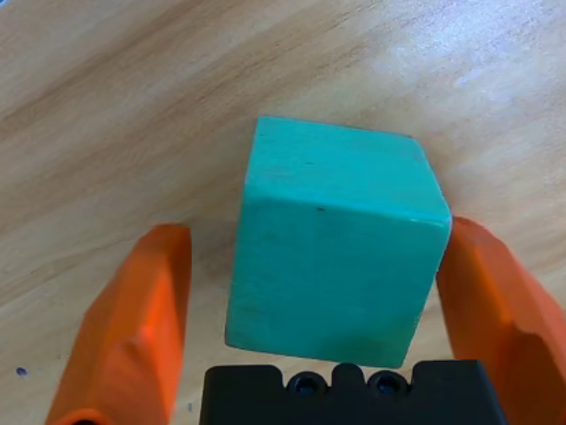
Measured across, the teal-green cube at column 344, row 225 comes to 4.0 cm.
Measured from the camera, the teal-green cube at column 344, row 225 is 10.2 cm away.
